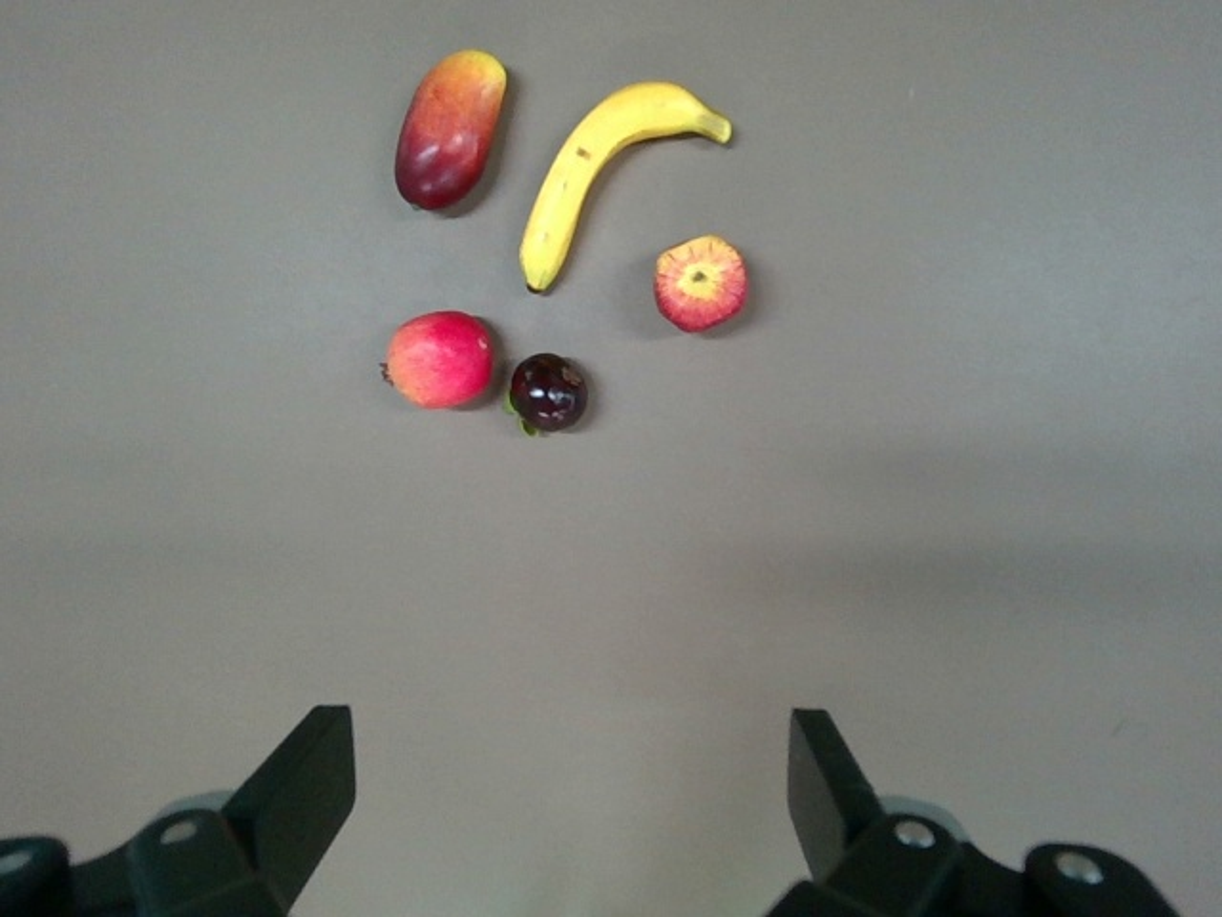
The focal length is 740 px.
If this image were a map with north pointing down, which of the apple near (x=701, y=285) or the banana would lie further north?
the apple
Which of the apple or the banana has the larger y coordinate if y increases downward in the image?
the apple
